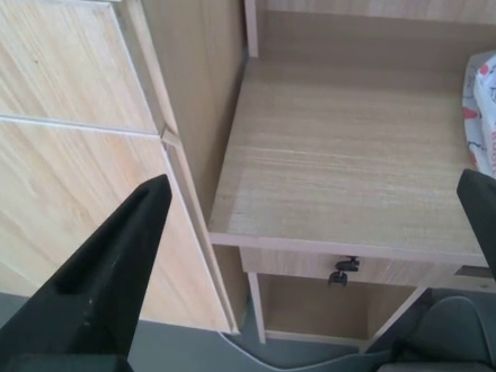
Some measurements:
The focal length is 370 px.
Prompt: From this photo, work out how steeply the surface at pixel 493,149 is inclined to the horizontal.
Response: Approximately 86 degrees.

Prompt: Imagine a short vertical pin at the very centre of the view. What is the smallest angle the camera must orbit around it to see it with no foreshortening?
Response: Approximately 54 degrees.

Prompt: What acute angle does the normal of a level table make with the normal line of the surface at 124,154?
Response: Approximately 90 degrees.

